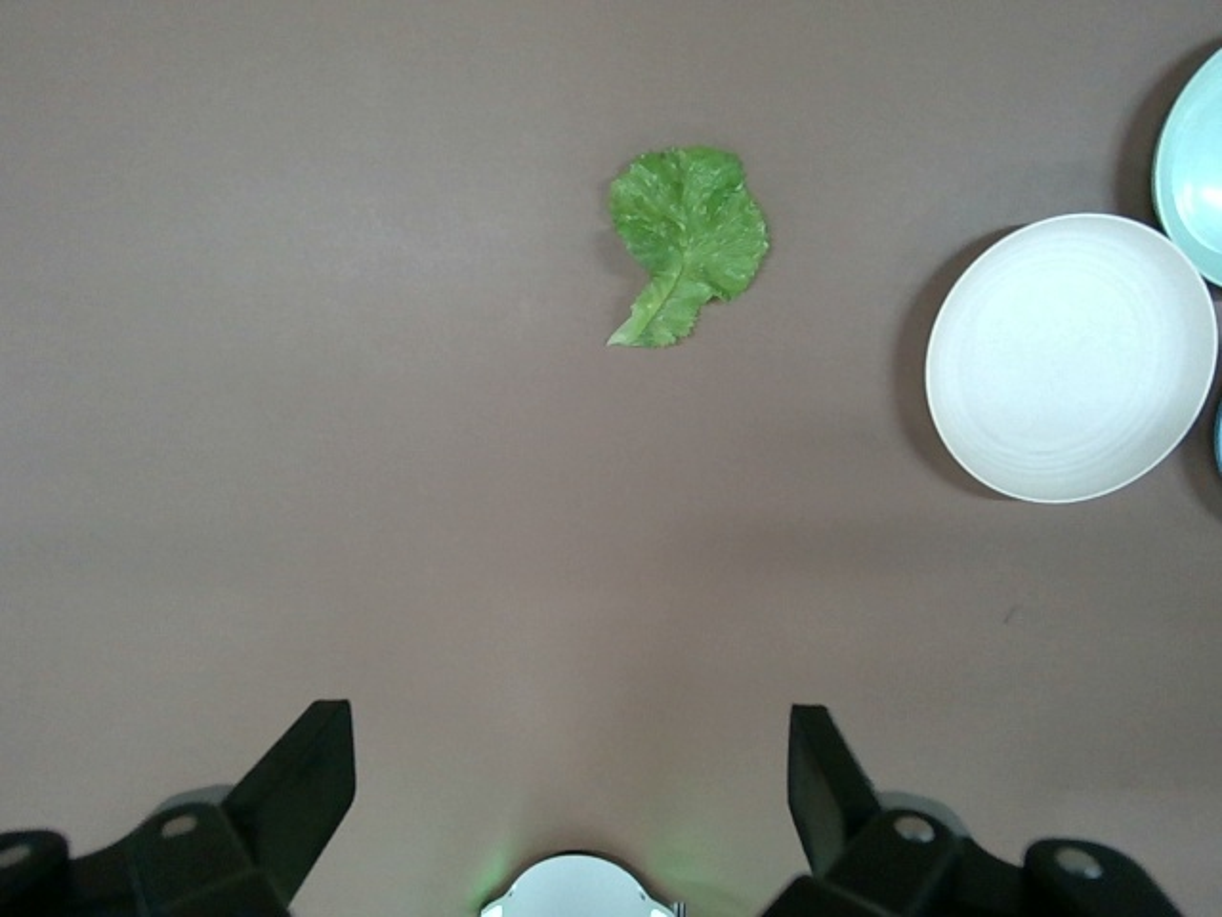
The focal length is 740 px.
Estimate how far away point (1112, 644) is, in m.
0.65
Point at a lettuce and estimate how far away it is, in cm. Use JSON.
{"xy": [688, 230], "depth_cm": 58.1}
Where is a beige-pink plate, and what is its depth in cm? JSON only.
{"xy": [1070, 356], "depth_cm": 59.5}
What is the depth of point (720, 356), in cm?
61.1
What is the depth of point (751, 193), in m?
0.58
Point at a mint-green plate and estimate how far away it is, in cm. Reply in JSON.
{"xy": [1194, 161], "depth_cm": 56.4}
